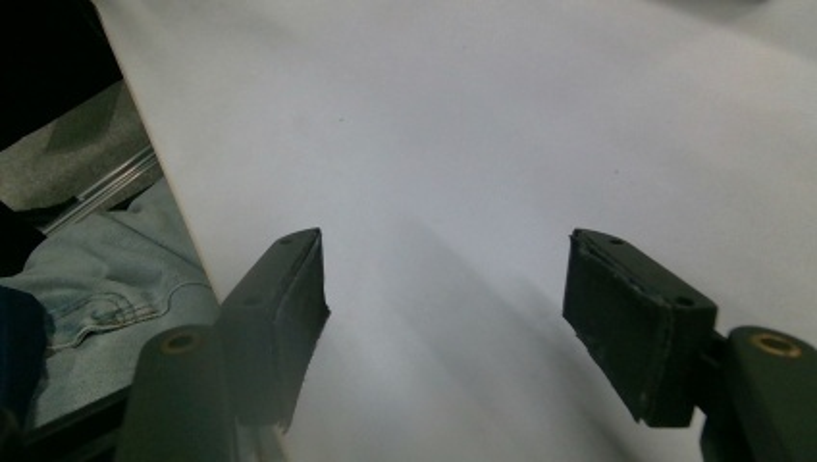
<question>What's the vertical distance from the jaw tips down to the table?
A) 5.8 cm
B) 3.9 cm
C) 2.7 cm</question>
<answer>C</answer>
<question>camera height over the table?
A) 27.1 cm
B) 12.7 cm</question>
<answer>B</answer>
